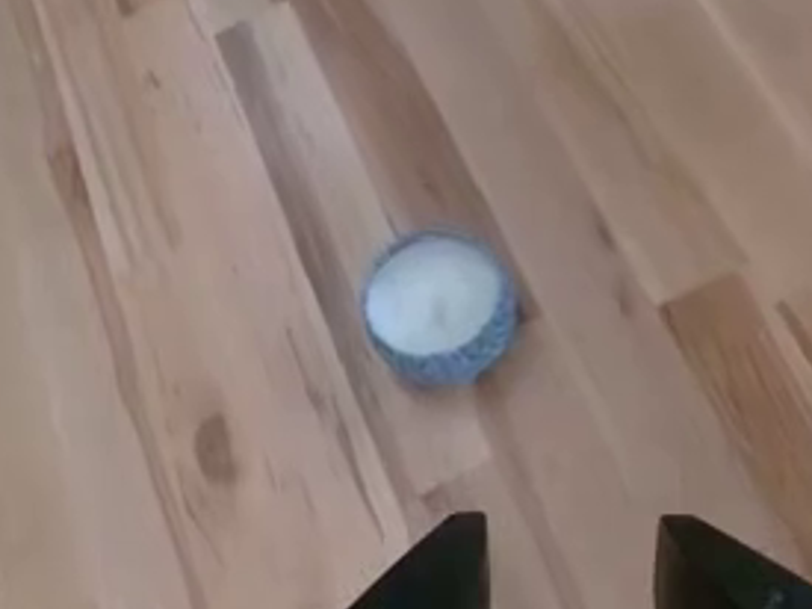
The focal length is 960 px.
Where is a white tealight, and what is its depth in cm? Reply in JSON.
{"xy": [435, 291], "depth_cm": 39.3}
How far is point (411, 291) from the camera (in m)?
0.395
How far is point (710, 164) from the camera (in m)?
0.428
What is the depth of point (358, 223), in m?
0.447
